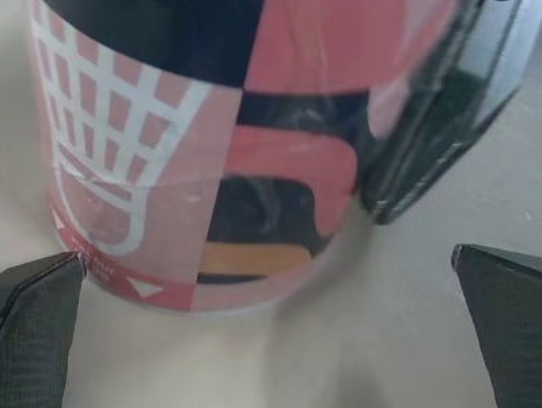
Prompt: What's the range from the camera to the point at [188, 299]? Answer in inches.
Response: 4.0 inches

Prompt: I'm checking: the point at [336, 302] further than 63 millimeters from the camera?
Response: yes

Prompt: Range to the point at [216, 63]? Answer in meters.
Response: 0.065 meters

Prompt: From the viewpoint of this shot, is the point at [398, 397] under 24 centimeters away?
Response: yes

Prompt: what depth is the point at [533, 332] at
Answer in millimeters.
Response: 78 millimeters

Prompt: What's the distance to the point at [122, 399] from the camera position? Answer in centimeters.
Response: 8.9 centimeters

